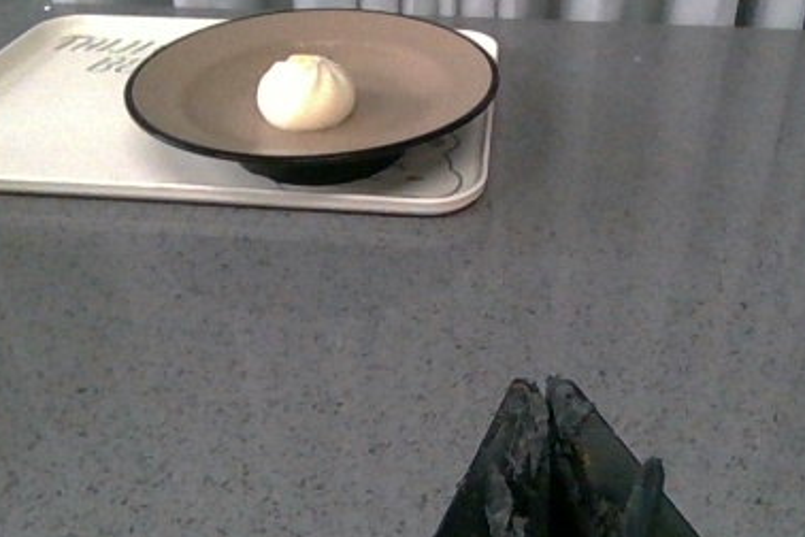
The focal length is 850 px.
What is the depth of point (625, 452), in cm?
8.2
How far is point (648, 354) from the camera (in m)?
0.38
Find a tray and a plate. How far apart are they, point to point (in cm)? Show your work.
Tray: pixel (35, 120), depth ≈ 56.6 cm
Plate: pixel (422, 77), depth ≈ 55.3 cm
Difference across the image ≈ 26.2 cm
Depth difference = 56.6 − 55.3 = 1.3 cm
Distance = √(difference across the image² + depth difference²) = √(26.2² + 1.3²) = 26.2 cm
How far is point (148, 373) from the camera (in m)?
0.36
